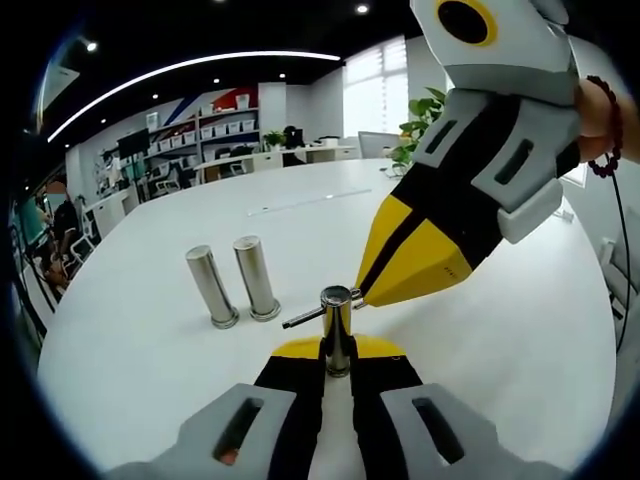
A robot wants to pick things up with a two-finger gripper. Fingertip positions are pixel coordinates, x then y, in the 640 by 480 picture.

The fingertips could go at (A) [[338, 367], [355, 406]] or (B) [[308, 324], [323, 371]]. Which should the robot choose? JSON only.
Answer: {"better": "B", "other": "misses"}

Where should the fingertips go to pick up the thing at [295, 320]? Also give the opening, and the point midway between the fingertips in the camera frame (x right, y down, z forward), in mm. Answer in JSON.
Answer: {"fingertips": [[299, 332], [310, 365]], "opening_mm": 26, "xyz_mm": [-16, 62, 113]}

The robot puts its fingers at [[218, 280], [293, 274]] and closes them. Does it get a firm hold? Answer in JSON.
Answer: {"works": false, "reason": "blocked"}

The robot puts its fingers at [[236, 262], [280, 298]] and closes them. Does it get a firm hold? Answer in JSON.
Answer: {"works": true}

